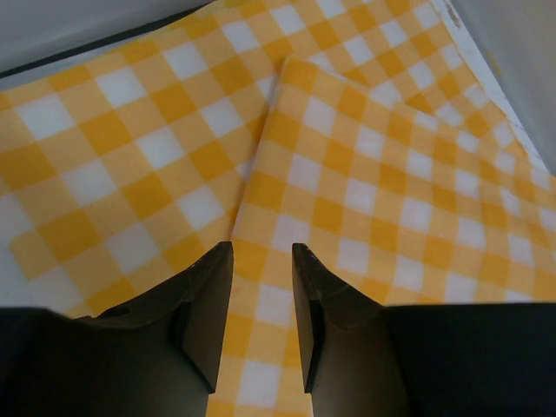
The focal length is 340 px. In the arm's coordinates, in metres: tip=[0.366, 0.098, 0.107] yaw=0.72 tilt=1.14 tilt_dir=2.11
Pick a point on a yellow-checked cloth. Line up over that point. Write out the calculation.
Yellow-checked cloth: pixel (421, 213)
Spot straight below the gripper: (224, 263)
Gap right in the image ≈ 0.166 m
Gap up in the image ≈ 0.045 m
Image right, in the arm's axes = (cos(yaw), sin(yaw)) = (cos(0.72), sin(0.72)) = (0.752, 0.659)
Image up, in the arm's axes = (-sin(yaw), cos(yaw)) = (-0.659, 0.752)
Move = gap right * image right + gap up * image up = 0.166 * (0.752, 0.659) + 0.045 * (-0.659, 0.752) = (0.095, 0.143) m
New position = tip + move = (0.366, 0.098) + (0.095, 0.143) = (0.461, 0.241) m
Length of the move = sqrt(0.095^2 + 0.143^2) = 0.172 m
Lined up to begin with (within 0.02 m)? 0.172 >= 0.02, so no
